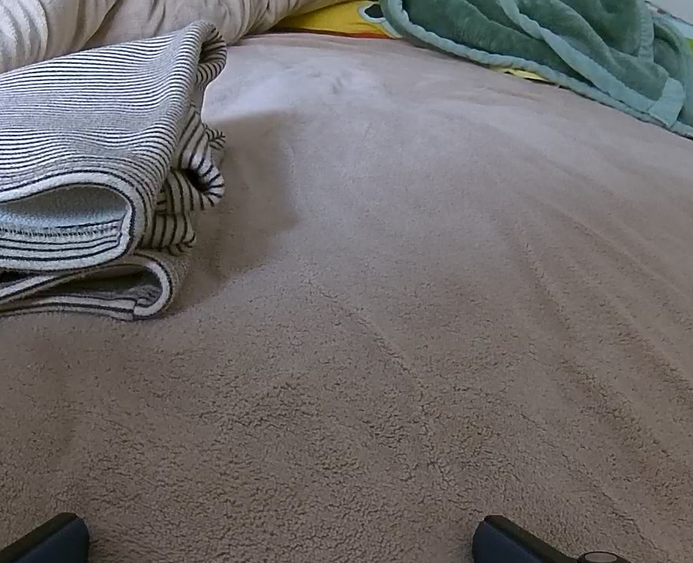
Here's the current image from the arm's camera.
Camera-to-point x=408, y=173 range (millimetres)? A rough figure will do. Digits only.
351
Camera-to-point x=591, y=260 range (millimetres)? A rough figure will do. Digits only.
286
Camera-to-point x=496, y=363 range (millimetres)? A rough figure will do. Digits only.
205
Camera-to-point x=79, y=247 range (millimetres)? A rough figure will do. Digits only.
188
Camera-to-point x=207, y=548 range (millimetres)? A rough figure will do. Digits only.
129
